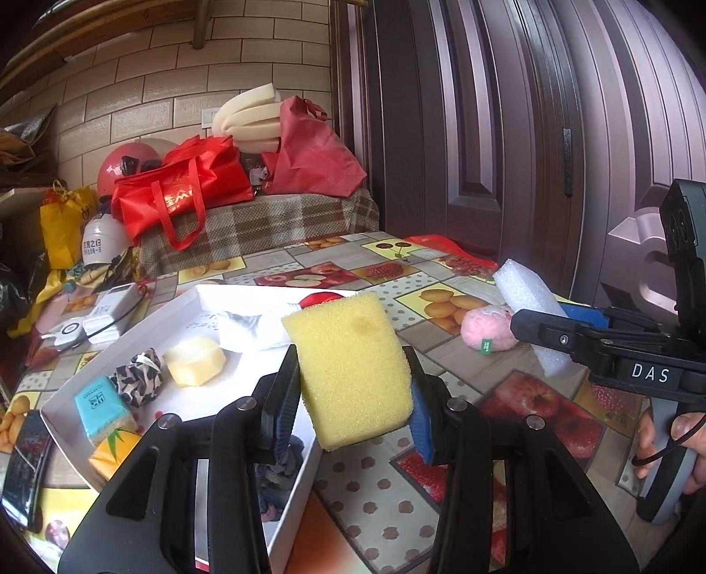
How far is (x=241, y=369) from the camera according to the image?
0.816 ft

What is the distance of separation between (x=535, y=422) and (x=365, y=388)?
6.0 centimetres

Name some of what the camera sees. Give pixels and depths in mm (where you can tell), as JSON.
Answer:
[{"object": "phone", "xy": [24, 462]}, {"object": "leopard-print scrunchie", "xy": [136, 382], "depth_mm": 178}, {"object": "white box", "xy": [79, 380]}, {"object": "yellow sponge", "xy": [349, 371], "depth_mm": 95}, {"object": "pale soap-like block", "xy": [193, 365], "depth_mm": 212}]

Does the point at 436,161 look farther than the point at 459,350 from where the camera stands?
Yes

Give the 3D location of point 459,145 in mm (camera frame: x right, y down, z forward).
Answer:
(353, -461, 737)

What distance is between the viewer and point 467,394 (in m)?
0.211

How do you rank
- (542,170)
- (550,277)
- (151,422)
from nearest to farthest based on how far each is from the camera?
(151,422) → (542,170) → (550,277)

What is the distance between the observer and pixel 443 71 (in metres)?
0.665

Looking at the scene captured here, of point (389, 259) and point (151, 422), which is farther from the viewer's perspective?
point (389, 259)

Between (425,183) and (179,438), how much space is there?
1.010m

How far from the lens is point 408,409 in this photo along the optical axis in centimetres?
9.0

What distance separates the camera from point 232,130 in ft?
2.197

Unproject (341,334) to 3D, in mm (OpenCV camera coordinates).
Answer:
(-3, 17, 104)

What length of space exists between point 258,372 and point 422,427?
0.208 m

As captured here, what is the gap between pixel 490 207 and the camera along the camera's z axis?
0.707 meters

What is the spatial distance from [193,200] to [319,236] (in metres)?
0.375

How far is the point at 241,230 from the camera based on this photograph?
701 mm

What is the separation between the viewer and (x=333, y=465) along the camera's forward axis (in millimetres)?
158
